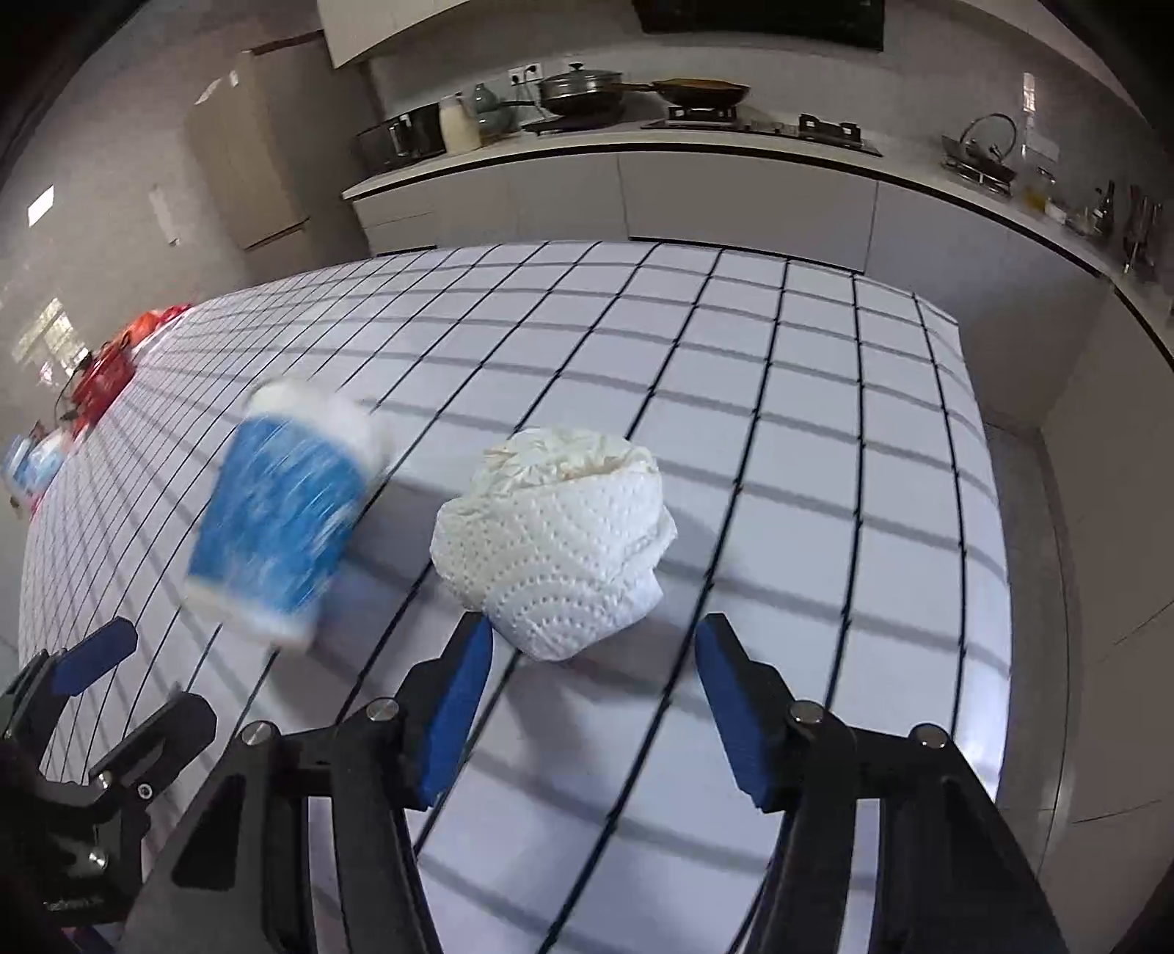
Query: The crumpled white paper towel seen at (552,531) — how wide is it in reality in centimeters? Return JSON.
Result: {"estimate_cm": 6.0}
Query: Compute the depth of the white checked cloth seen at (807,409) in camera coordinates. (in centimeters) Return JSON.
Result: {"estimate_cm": 16.9}
